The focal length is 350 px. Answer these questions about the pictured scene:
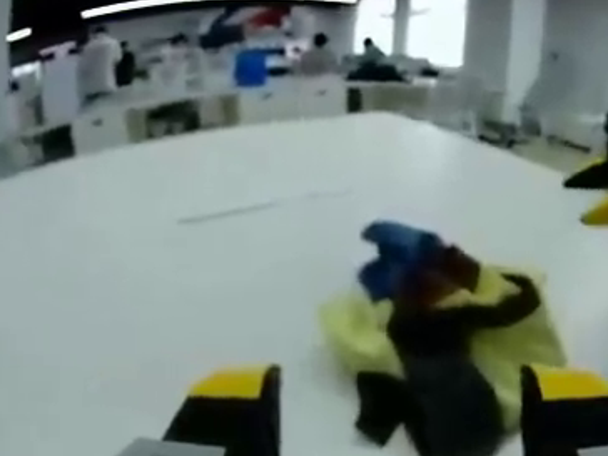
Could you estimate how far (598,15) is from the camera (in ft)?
8.223

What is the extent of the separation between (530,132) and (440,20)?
2.503m

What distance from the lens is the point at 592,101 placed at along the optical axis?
292.4cm

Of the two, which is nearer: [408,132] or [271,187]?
[271,187]

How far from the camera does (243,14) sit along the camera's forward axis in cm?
523.7

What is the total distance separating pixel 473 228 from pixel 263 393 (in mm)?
414

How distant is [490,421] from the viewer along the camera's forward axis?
0.158 metres

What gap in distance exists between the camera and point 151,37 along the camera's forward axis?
500.6 cm

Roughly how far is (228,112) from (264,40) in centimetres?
383.4

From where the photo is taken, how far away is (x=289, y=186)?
22.99 inches

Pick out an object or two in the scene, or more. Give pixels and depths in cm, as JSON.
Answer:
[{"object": "white table", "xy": [101, 278], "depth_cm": 37.9}]

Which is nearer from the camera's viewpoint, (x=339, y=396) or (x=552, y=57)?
(x=339, y=396)

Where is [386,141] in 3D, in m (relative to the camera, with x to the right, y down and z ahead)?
(0.200, -0.216, 0.846)

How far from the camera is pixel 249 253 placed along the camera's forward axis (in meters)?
0.414

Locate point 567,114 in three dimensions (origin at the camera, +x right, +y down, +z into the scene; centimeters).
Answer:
(297.7, -136.3, 313.6)

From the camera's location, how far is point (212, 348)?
278 millimetres

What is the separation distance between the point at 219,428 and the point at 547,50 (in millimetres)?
4990

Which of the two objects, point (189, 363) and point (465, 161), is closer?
point (189, 363)
